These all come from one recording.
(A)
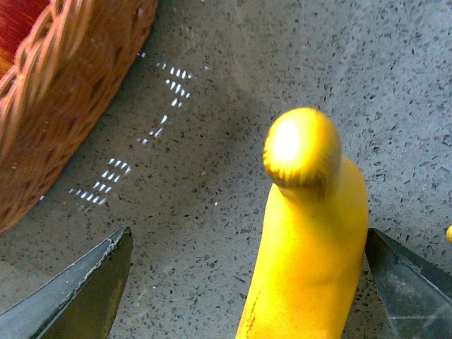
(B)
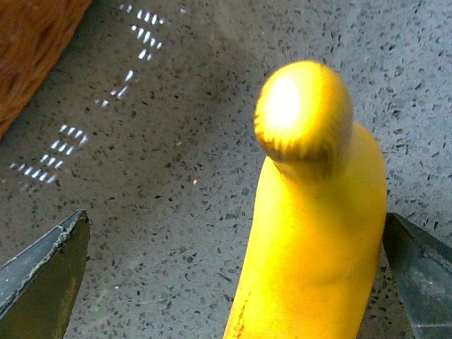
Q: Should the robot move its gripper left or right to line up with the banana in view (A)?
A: Right.
